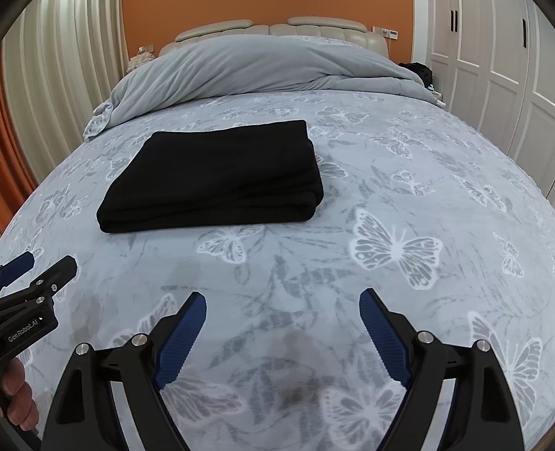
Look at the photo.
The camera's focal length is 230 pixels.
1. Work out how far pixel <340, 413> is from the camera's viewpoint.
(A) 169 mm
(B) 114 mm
(B)
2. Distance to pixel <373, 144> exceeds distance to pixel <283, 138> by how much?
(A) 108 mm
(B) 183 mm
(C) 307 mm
(A)
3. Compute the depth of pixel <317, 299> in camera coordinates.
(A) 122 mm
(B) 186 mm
(B)
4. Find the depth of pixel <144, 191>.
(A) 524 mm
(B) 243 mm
(B)
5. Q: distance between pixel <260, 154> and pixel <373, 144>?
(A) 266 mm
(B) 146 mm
(A)
